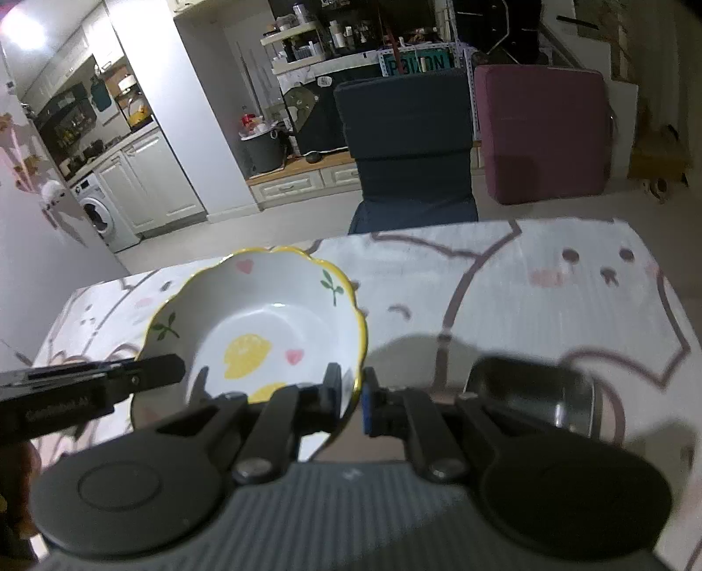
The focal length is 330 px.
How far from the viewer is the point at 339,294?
0.552ft

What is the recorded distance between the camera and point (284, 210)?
6.823 feet

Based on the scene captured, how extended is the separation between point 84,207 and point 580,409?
341.6 cm

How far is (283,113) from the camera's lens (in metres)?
1.844

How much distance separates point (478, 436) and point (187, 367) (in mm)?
188

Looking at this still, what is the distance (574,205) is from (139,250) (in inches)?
128.95

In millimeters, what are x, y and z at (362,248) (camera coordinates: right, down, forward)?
(14, -66, 427)

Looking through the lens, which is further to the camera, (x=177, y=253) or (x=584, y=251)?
(x=177, y=253)

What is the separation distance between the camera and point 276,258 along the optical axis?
194 mm

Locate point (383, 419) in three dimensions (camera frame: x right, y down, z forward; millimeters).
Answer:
(9, 36, 92)

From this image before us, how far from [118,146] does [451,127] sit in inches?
91.74

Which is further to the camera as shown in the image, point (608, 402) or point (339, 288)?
point (608, 402)

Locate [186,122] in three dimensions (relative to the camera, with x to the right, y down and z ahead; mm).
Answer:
(-1042, -1112, 1647)

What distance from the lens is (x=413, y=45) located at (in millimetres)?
1290

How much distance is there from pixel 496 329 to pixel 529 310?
0.045 m

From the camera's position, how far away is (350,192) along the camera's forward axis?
200.3cm

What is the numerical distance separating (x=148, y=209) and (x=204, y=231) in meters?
0.622

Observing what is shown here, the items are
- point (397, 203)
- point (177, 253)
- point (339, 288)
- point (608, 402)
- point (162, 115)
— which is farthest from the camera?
point (177, 253)

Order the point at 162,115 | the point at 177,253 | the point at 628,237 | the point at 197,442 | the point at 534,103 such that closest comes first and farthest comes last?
the point at 197,442 → the point at 628,237 → the point at 534,103 → the point at 162,115 → the point at 177,253

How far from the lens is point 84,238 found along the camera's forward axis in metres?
0.922

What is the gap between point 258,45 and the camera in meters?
1.620

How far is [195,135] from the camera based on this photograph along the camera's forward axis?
5.659 feet
